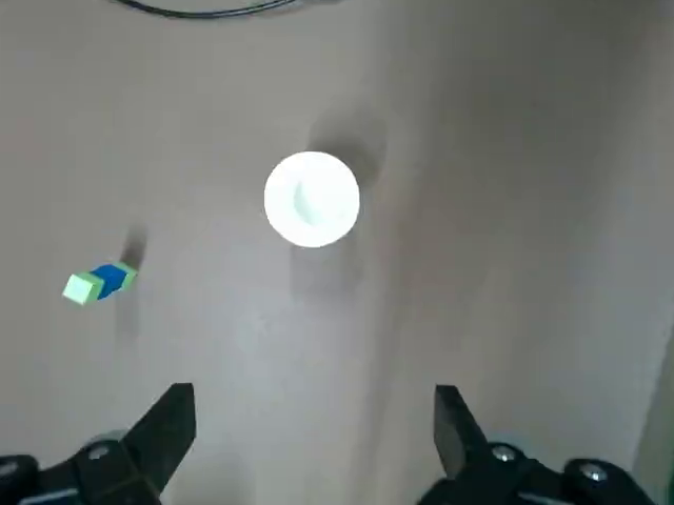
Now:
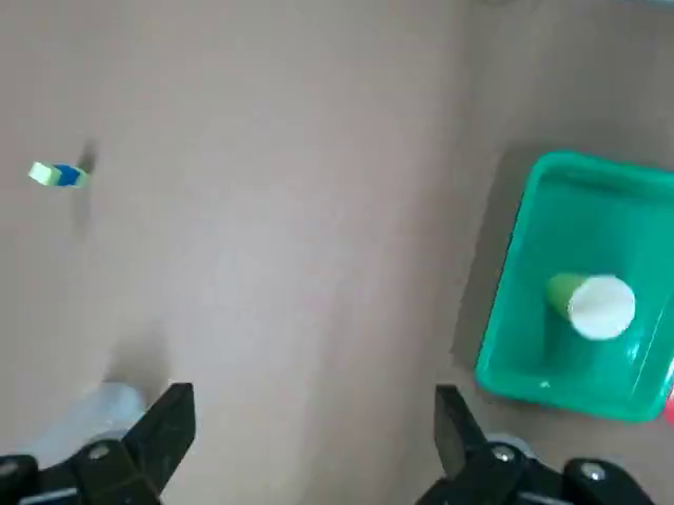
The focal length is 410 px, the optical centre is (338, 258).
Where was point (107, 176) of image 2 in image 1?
[160, 272]
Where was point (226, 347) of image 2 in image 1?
[324, 484]
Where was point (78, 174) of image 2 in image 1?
[124, 274]
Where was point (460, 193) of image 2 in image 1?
[642, 276]
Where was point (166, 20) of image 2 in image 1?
[235, 63]
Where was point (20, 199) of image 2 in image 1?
[47, 305]
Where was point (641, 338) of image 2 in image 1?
out of view
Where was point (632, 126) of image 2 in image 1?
out of view
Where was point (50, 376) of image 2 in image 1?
out of view
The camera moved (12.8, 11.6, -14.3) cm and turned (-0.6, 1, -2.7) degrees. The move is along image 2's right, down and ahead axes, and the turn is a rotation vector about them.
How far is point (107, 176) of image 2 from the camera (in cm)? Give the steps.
Match in image 1: (160, 272)
Lens distortion: small
Without the rotation = (160, 272) rotated by (0.6, -1, 2.7) degrees = (151, 259)
Shift in y = 259 - 176 = 83 px
Pixels from centre = 259 - 258 = 1 px
Depth = (focal length * move down - pixels from centre * move ahead) / shift = (410 * 11.6 - 1 * (-14.3)) / 83 = (4756 - (-14.3)) / 83 = 4770.3 / 83 = 57.5 cm
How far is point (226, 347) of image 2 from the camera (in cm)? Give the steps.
Match in image 1: (324, 484)
Lens distortion: small
Without the rotation = (324, 484) rotated by (0.6, -1, 2.7) degrees = (306, 478)
Shift in y = 478 - 347 = 131 px
Pixels from centre = 478 - 258 = 220 px
Depth = (focal length * move down - pixels from centre * move ahead) / shift = (410 * 11.6 - 220 * (-14.3)) / 131 = (4756 - (-3146)) / 131 = 7902 / 131 = 60.3 cm
